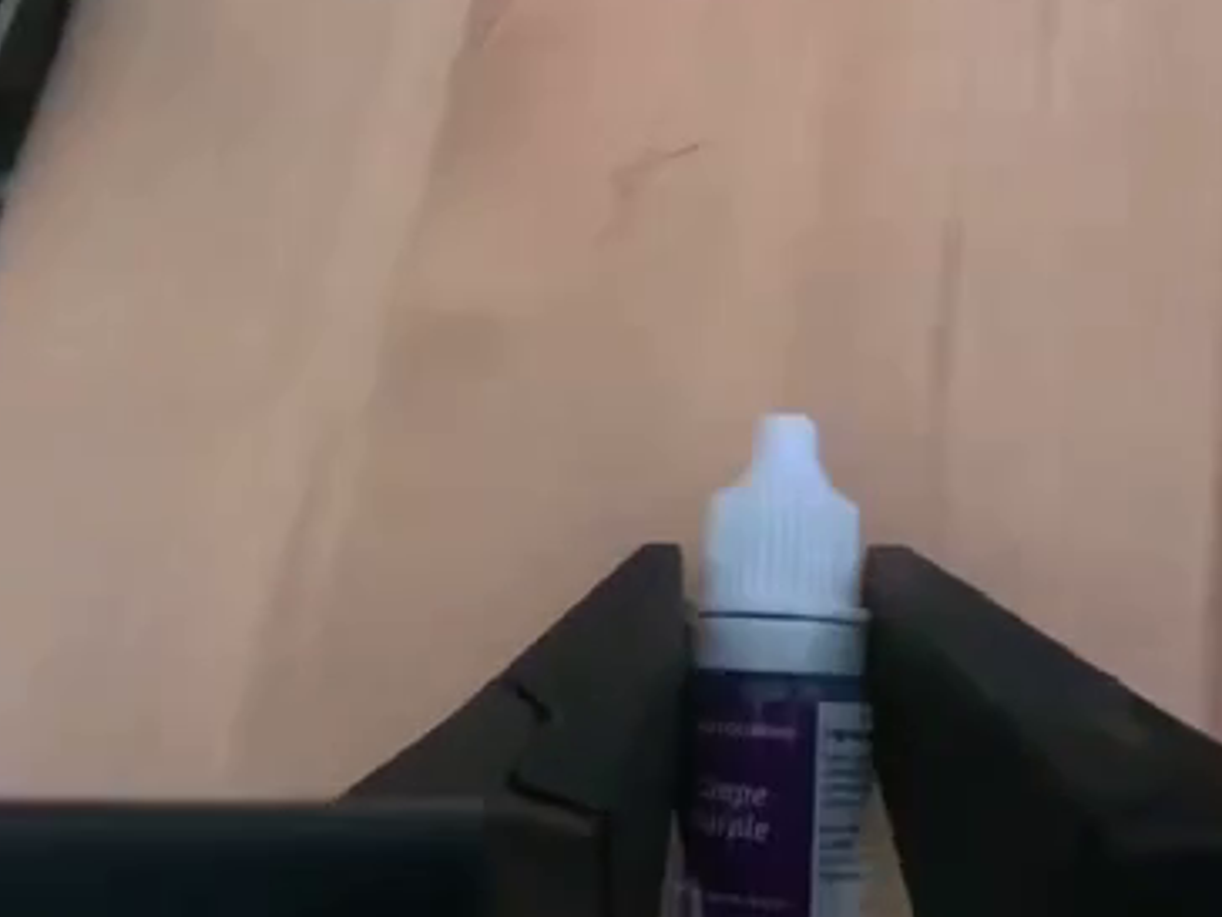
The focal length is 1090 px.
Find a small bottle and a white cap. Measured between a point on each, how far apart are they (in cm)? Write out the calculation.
Small bottle: pixel (777, 747), depth ~ 9.0 cm
White cap: pixel (783, 529), depth ~ 9.8 cm
Difference in the image plane ~ 1.7 cm
Depth difference = 9.8 - 9.0 = 0.8 cm
Straight-line distance = sqrt(difference in the image plane**2 + depth difference**2) = sqrt(1.7**2 + 0.8**2) = 1.9 cm
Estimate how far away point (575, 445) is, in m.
0.120
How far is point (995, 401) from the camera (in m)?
0.115
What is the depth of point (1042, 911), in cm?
6.3
